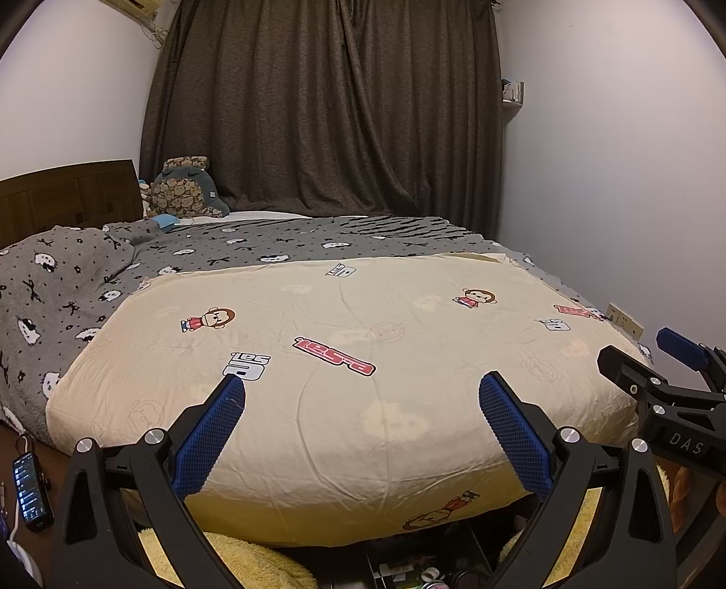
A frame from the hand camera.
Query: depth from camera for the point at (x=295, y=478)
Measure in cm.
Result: Looks like 26.3 centimeters.
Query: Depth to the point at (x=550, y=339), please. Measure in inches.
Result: Maybe 18.2 inches.
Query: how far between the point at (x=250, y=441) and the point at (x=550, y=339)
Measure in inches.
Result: My estimate is 20.7 inches.
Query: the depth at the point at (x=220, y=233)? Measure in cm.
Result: Around 117.5 centimeters.
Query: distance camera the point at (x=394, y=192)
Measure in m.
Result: Around 1.703 meters.
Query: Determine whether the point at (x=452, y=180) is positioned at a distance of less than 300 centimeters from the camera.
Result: yes
